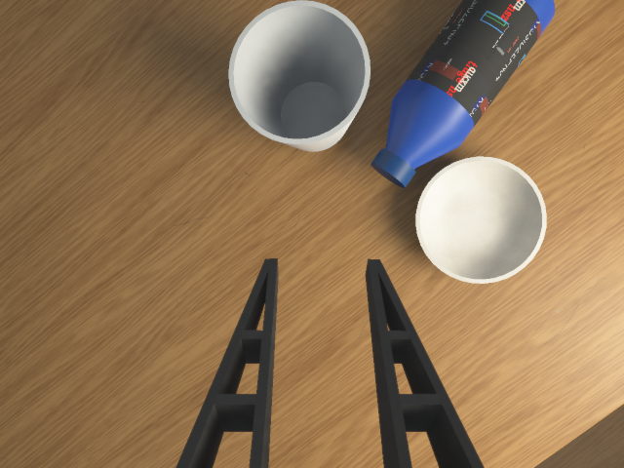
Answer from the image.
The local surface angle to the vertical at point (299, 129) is 90°.
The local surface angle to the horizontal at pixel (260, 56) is 83°.
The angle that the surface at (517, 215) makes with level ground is 39°.
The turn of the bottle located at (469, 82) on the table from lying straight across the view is 54°.
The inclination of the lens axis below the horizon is 85°.
